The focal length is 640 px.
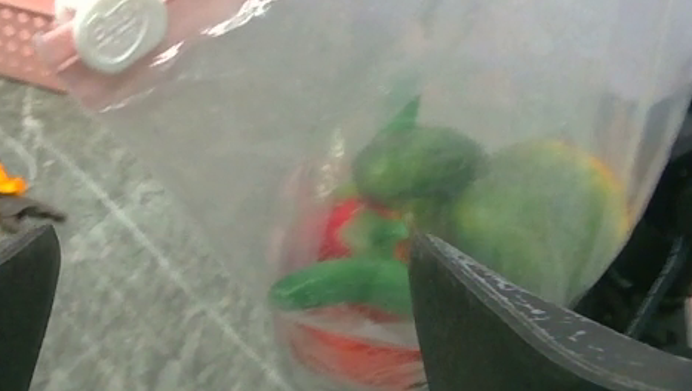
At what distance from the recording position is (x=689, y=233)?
438 millimetres

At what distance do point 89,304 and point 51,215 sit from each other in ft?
0.27

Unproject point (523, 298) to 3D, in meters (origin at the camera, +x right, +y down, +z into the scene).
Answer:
(0.028, 0.017, 0.109)

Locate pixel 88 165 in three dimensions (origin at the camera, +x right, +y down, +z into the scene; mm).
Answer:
(-204, -24, 483)

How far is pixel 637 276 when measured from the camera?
1.583 ft

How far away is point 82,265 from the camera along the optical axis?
0.41 metres

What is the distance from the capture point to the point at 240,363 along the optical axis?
388 mm

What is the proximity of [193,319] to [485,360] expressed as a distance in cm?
32.7

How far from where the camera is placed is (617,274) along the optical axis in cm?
49.4

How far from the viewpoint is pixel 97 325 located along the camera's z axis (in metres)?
0.38

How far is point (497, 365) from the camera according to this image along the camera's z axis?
0.326 ft

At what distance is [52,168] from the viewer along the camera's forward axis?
1.544 feet

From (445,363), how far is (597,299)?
1.293ft

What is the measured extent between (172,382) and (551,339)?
31.9 cm

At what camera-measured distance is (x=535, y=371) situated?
0.09 m

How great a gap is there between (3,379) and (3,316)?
0.039 feet

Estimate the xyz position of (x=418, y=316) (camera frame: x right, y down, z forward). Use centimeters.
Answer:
(1.5, 2.6, 14.4)
